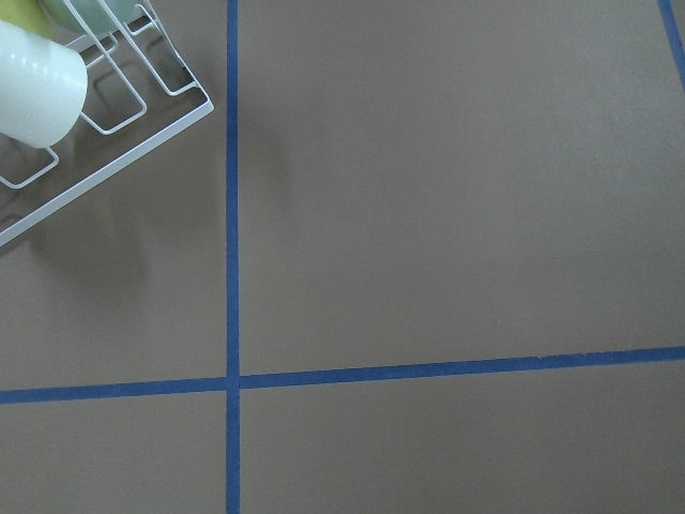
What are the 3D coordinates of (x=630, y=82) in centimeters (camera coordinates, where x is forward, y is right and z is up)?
(43.4, 25.2, 15.5)

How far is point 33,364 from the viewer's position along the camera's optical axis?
392 millimetres

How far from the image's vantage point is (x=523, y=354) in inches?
14.94

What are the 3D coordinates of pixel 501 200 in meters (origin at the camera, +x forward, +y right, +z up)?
(0.411, 0.131, 0.049)

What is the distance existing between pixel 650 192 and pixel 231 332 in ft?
1.176

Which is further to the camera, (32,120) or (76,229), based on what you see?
(76,229)

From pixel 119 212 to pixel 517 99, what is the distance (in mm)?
356

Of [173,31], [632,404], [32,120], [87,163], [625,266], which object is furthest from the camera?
[173,31]

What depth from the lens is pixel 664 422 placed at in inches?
14.29

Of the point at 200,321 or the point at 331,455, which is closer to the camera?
the point at 331,455

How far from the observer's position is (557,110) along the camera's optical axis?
0.430 metres

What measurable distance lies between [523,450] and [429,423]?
0.229 ft

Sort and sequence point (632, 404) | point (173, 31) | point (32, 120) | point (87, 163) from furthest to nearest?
point (173, 31), point (87, 163), point (632, 404), point (32, 120)

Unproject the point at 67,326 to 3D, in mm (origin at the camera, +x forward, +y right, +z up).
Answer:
(399, -221, -53)

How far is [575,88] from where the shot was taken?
1.424ft

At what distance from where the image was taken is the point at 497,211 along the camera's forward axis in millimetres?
409

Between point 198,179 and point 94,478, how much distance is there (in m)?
0.246

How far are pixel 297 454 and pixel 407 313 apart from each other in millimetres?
134

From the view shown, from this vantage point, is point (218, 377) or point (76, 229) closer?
point (218, 377)

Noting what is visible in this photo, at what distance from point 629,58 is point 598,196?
13.8 cm

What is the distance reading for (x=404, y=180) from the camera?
0.419 m

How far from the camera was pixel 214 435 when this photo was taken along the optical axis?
37.4 centimetres

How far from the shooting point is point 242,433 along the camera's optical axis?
1.224 ft
